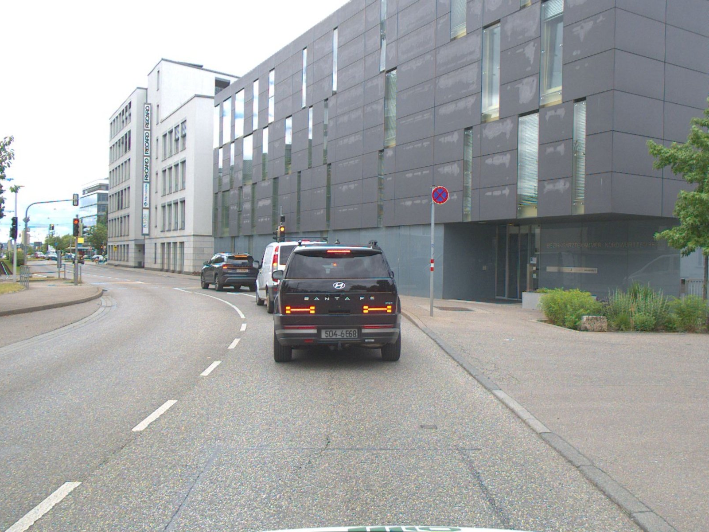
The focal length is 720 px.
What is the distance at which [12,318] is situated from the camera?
18372 millimetres

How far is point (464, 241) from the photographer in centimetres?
2750

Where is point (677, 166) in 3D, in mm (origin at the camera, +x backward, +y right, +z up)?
(-16866, 7679, 2257)

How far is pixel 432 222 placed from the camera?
27543 mm

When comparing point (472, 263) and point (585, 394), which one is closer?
point (585, 394)

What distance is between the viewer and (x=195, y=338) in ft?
46.0

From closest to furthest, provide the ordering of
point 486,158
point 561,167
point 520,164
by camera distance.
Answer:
point 561,167 → point 520,164 → point 486,158

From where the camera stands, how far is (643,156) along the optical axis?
789 inches

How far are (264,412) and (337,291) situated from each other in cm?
282

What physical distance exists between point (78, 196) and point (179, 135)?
10.3 metres

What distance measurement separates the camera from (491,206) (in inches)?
956

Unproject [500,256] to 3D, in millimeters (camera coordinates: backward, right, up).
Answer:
(-28286, 5812, 370)

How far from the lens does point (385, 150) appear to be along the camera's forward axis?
30917 mm

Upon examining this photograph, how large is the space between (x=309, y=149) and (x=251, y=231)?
33.7 ft

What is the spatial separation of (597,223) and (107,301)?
58.0 feet

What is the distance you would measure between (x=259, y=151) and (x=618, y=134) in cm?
2936

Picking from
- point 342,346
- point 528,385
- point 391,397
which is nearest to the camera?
point 391,397

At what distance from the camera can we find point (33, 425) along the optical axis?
22.3 feet

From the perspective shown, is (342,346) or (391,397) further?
(342,346)

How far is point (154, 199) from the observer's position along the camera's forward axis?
7644 cm

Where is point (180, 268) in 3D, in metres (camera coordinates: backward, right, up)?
(-65.85, -15.96, -0.23)

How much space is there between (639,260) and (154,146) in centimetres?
6302

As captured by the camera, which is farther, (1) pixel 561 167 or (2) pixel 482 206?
(2) pixel 482 206
